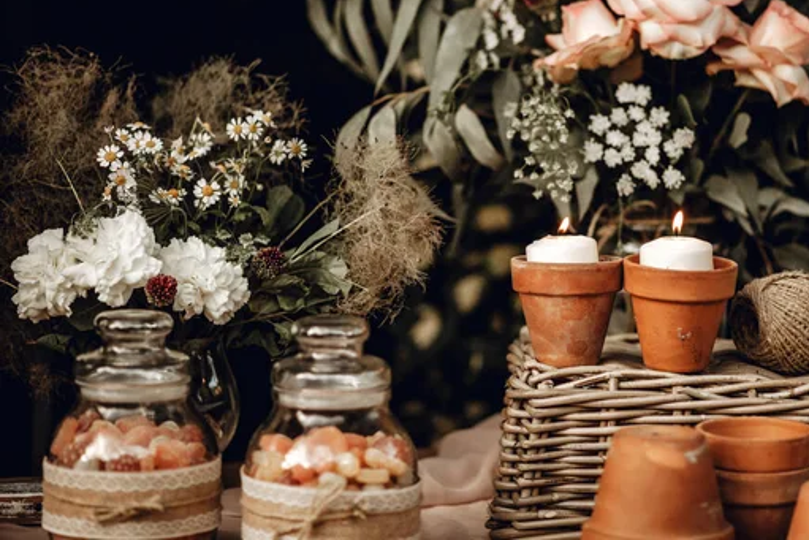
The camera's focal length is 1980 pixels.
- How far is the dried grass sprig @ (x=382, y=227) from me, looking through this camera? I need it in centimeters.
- roughly 141.8 centimeters
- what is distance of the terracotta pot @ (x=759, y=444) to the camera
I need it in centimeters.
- roughly 127.5 centimeters
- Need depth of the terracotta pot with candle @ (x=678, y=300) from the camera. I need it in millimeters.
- roughly 1316 millimeters
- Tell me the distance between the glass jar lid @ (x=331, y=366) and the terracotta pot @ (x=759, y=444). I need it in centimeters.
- roughly 28.0 centimeters
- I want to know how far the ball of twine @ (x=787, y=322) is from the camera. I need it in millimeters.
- roughly 1354 millimeters
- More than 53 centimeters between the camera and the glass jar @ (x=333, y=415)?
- yes
